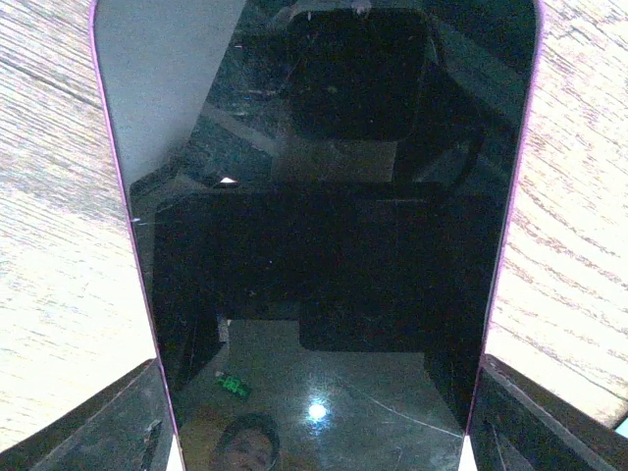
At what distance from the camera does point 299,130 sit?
0.215ft

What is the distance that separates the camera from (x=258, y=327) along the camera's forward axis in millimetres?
78

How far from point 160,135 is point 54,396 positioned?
127mm

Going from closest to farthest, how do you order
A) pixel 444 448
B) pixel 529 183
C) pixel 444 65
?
pixel 444 65, pixel 444 448, pixel 529 183

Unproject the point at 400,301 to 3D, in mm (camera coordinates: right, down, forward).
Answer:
(16, 12, 76)

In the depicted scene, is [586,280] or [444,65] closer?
[444,65]

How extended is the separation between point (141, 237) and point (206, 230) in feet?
0.04

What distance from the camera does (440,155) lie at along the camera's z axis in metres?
0.07

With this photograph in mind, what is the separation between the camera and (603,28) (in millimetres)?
137

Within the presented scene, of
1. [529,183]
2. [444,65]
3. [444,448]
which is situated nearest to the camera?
[444,65]

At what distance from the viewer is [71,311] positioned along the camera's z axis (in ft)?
0.44

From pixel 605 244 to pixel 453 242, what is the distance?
0.14 meters

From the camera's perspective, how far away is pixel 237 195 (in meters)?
0.07

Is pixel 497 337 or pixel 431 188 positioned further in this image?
pixel 497 337

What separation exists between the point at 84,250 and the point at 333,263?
9.8 cm

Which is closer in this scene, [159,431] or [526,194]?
[159,431]

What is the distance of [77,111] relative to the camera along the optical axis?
11.6 cm

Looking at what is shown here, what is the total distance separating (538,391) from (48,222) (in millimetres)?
143

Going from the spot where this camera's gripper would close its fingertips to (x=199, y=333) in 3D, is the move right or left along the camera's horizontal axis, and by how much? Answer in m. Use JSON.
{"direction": "left", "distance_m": 0.025}

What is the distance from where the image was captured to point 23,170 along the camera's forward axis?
11.8 cm

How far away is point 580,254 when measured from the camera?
16.2cm

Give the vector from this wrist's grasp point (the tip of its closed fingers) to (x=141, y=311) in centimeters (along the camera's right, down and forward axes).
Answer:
(-6.4, -0.9, 4.2)

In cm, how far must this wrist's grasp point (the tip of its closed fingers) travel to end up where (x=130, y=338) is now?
8.2

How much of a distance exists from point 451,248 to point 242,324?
44mm

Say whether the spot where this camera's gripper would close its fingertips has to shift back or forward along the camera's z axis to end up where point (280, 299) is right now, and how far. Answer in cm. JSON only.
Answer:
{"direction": "back", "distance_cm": 1.9}

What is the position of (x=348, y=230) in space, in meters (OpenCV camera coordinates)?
(0.006, -0.002, 0.071)

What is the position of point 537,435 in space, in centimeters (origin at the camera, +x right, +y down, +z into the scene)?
(3.4, 3.0, 5.8)
